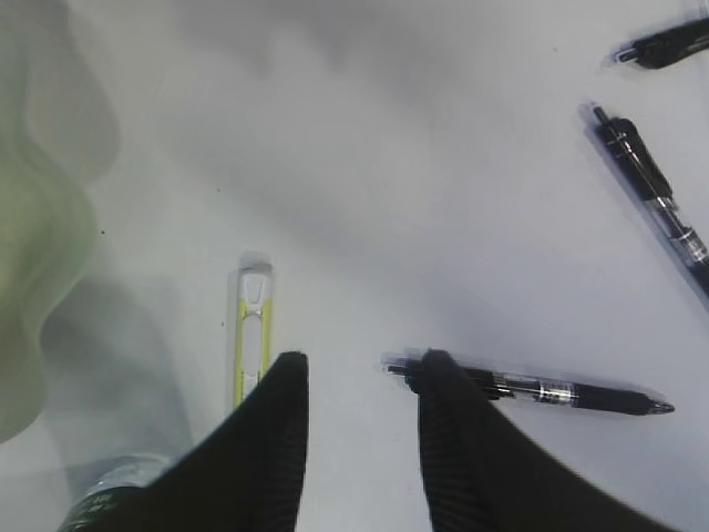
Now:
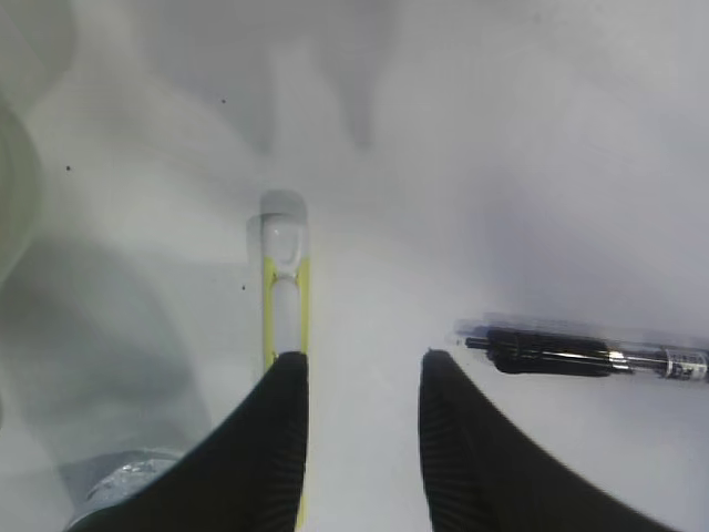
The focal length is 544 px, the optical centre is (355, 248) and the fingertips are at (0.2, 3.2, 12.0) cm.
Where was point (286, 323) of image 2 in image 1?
[252, 349]
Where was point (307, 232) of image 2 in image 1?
[271, 281]
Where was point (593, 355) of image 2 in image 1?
[486, 382]
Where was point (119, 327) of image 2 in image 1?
[126, 350]
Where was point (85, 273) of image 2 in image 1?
[107, 306]
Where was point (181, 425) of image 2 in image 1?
[167, 434]
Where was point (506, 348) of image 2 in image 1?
[419, 373]
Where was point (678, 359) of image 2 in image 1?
[548, 387]
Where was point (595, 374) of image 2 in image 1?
[487, 397]
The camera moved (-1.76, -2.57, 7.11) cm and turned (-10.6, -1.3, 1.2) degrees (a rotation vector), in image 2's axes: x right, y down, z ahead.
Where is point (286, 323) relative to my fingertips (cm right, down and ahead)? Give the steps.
In image 1: (252, 349)
Lens distortion: small
With the camera's turn undone = (252, 349) rotated by (10.6, 1.3, -1.2) degrees = (267, 249)
Parallax in y = 249 - 323 = -74 px
Pixels from centre = 249 - 248 = 1 px
Depth = (focal length × move down - pixels from centre × move ahead) / parallax = (544 × (-2.57) - 1 × 7.11) / (-74) = (-1398.08 - 7.11) / (-74) = -1405.19 / (-74) = 19.0 cm
Right of the camera = (x - centre x) × depth / focal length = (286 - 355) × 19.0 / 544 = -2.4 cm
Down from the camera = (y - centre y) × depth / focal length = (323 - 248) × 19.0 / 544 = 2.6 cm
Offset = (right, down, depth) - fingertips = (-2.4, 2.6, 19.0) - (0.2, 3.2, 12.0) = (-2.6, -0.6, 7.0) cm
Would the fingertips close on that exact spot? no
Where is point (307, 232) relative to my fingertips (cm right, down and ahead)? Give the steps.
In image 1: (271, 281)
Lens distortion: small
With the camera's turn undone = (271, 281) rotated by (10.6, 1.3, -1.2) degrees = (283, 182)
Parallax in y = 182 - 232 = -50 px
Pixels from centre = 182 - 248 = -66 px
Depth = (focal length × move down - pixels from centre × move ahead) / parallax = (544 × (-2.57) - (-66) × 7.11) / (-50) = (-1398.08 - (-469.26)) / (-50) = -928.82 / (-50) = 18.6 cm
Right of the camera = (x - centre x) × depth / focal length = (307 - 355) × 18.6 / 544 = -1.6 cm
Down from the camera = (y - centre y) × depth / focal length = (232 - 248) × 18.6 / 544 = -0.5 cm
Offset = (right, down, depth) - fingertips = (-1.6, -0.5, 18.6) - (0.2, 3.2, 12.0) = (-1.8, -3.7, 6.6) cm
Would the fingertips close on that exact spot? no
